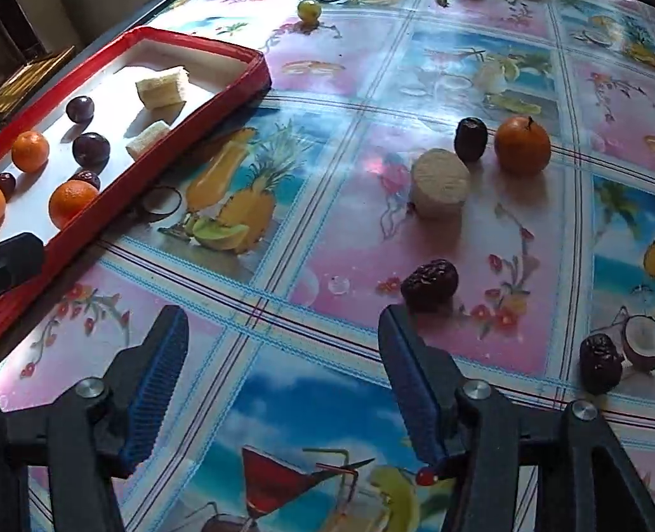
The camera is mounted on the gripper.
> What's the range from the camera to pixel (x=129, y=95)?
28.6 centimeters
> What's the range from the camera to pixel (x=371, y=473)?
13.8 centimeters
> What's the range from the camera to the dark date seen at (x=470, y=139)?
18.8 centimeters
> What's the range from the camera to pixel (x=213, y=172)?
22.7 centimeters
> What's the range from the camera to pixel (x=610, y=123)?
20.7 centimeters
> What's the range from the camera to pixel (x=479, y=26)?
27.8 centimeters
